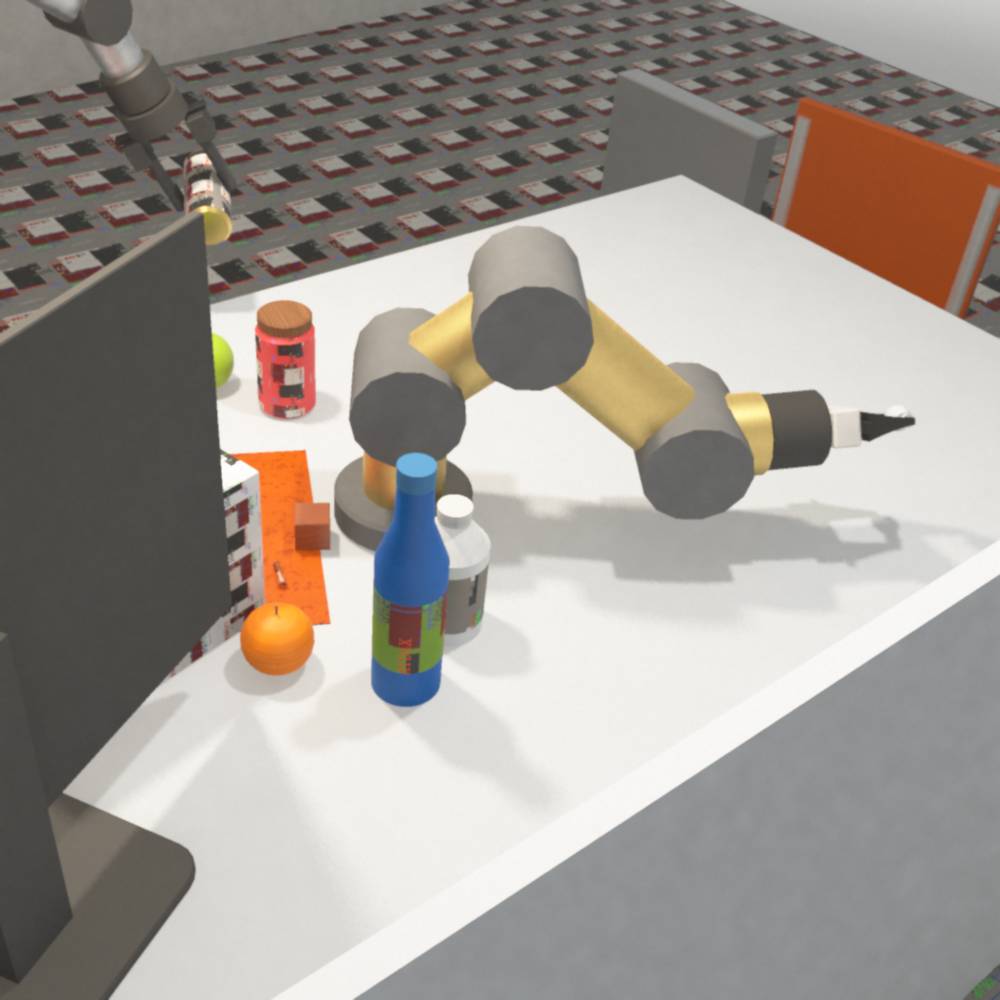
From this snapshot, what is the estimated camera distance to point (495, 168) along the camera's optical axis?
399.3cm

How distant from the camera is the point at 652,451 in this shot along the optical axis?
3.586ft

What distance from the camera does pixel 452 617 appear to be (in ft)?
3.47

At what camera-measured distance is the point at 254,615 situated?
1.01 metres

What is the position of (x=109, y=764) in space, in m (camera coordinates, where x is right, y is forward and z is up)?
(-0.304, 0.947, -0.206)

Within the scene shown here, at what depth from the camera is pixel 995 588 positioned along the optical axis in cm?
79.3

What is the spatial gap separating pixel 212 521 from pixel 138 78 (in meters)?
0.64

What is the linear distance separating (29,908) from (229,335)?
2.703 feet

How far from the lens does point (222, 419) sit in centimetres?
132.1

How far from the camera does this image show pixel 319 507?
1.16 metres

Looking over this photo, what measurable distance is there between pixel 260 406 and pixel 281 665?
0.41 meters

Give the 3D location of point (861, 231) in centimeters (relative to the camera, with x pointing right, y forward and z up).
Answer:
(67.6, 227.2, 50.2)

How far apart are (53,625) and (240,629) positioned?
1.060ft

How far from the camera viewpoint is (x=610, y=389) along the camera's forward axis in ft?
3.55

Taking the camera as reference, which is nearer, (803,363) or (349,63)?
(803,363)

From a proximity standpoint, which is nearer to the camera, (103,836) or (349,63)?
(103,836)
